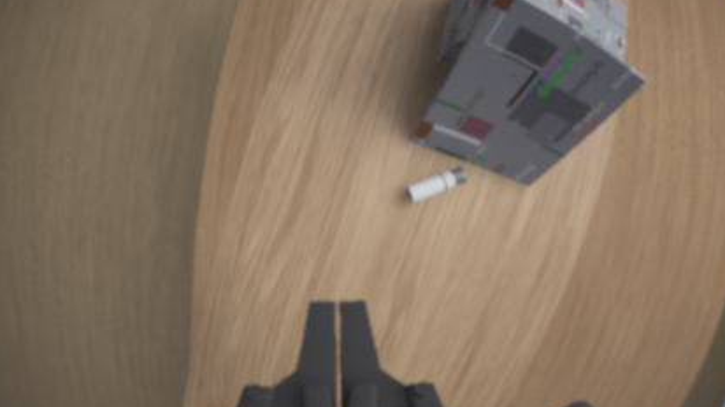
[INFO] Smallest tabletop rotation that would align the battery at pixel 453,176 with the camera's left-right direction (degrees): 21 degrees
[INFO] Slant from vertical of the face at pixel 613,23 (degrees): 90 degrees
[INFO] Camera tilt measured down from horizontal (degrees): 81 degrees
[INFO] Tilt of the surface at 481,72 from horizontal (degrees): 56 degrees
